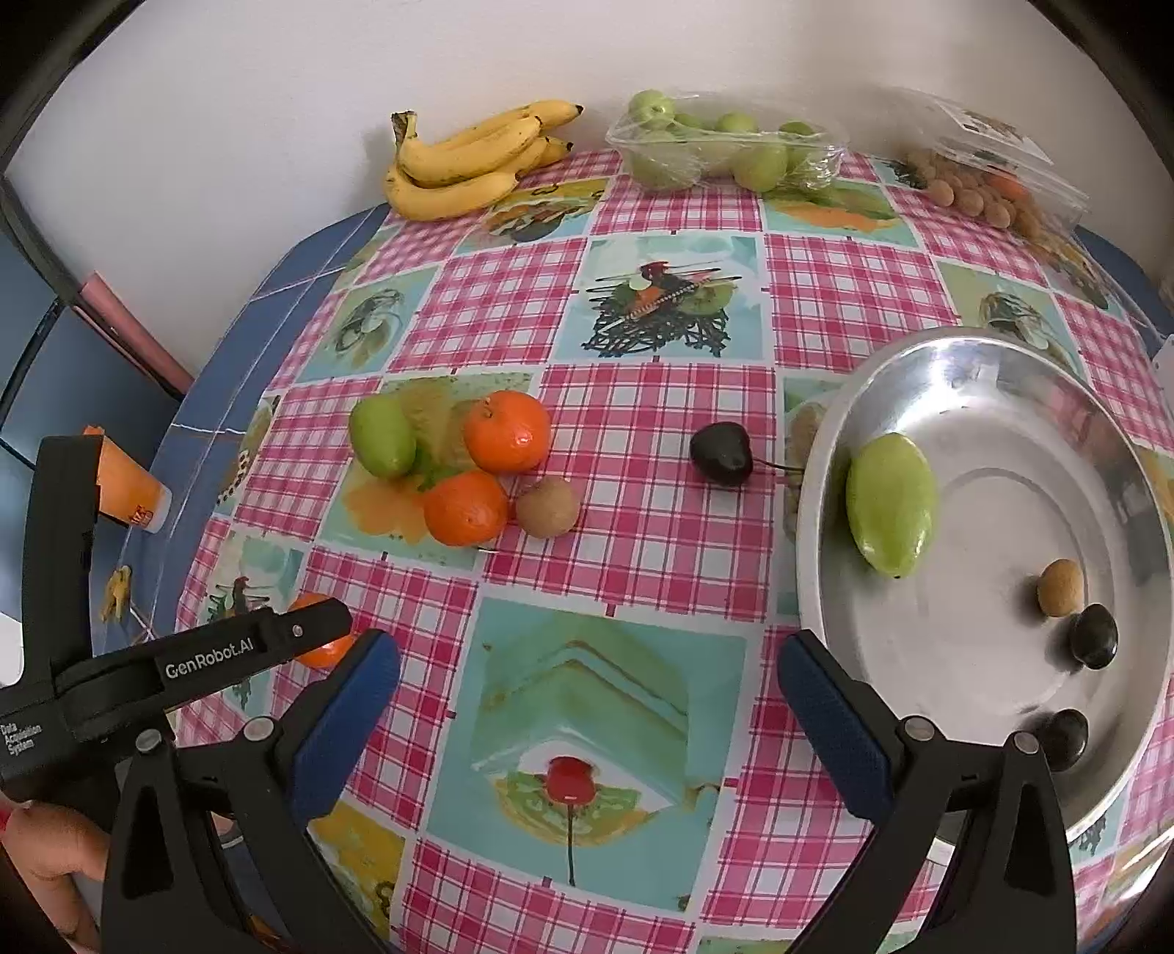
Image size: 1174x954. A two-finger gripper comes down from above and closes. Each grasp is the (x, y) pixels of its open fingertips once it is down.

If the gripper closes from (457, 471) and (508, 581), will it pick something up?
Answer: Yes

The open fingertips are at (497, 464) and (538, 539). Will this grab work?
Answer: No

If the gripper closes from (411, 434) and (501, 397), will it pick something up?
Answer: No

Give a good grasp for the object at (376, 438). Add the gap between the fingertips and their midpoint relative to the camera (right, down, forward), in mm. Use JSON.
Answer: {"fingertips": [[355, 471], [434, 426]], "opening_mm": 57, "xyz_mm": [-107, -31, 234]}

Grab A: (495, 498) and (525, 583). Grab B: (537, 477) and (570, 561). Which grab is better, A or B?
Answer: B

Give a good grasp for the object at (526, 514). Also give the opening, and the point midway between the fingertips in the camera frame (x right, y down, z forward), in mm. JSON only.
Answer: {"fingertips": [[544, 575], [565, 461]], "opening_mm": 53, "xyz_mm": [-13, 5, 193]}

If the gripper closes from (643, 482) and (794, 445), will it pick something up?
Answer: No

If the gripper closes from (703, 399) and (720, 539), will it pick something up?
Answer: Yes

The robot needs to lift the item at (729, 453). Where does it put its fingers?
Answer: [[666, 462], [775, 464]]

